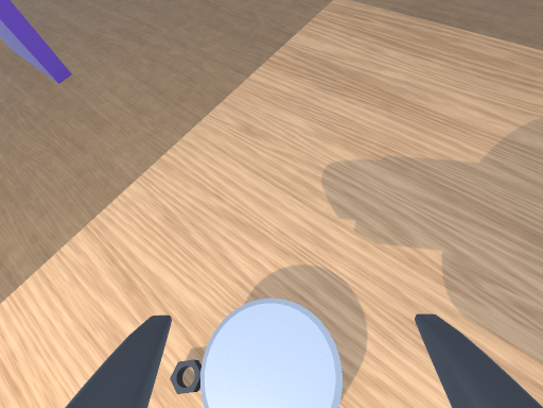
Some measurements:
the nut horizontal side vs hand = Left
the can in-plane fingertip correction = 0.8 cm left, 7.2 cm down
pixel 491,340 left/right of gripper = Right
TCP aim correction toward pixel 311,407 = 1.3 cm right, 8.1 cm down
fingertip-to-pixel 273,201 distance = 16.2 cm
the can ahead of fingertips along the approach axis = 2.9 cm
